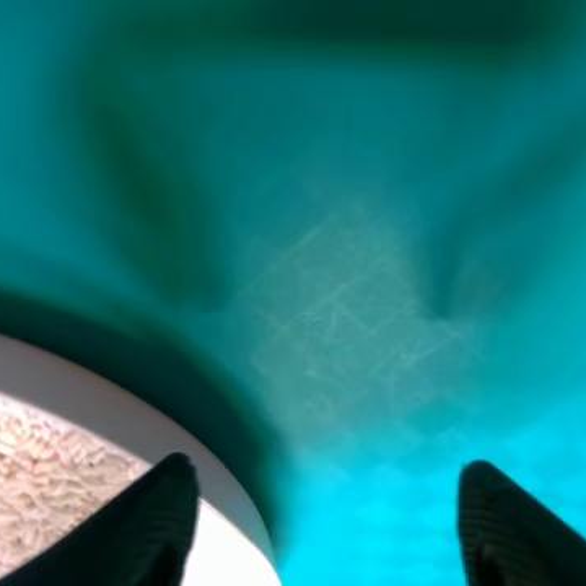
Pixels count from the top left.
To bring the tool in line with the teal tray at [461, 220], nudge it right.
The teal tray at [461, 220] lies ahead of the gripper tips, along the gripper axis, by 2.3 cm.
